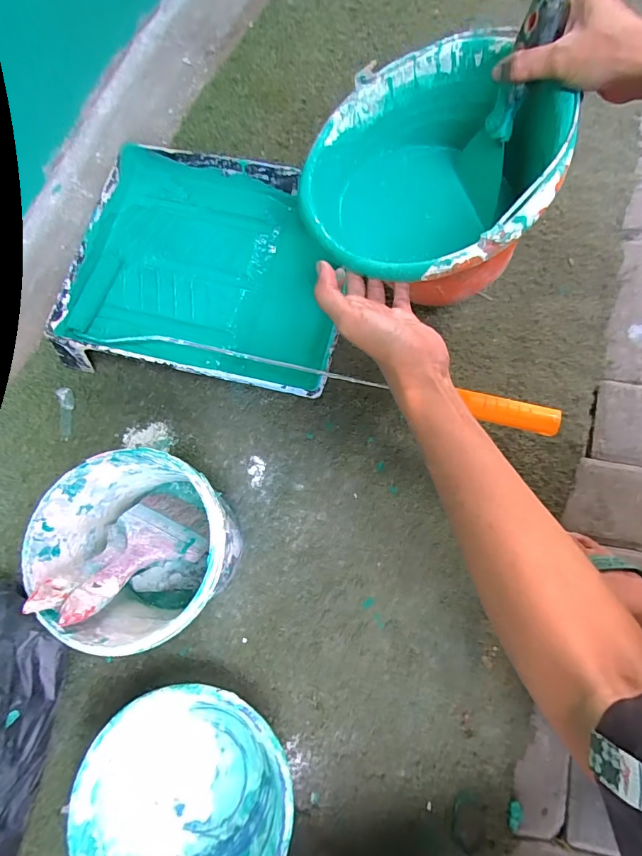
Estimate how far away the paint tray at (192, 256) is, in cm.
57.2
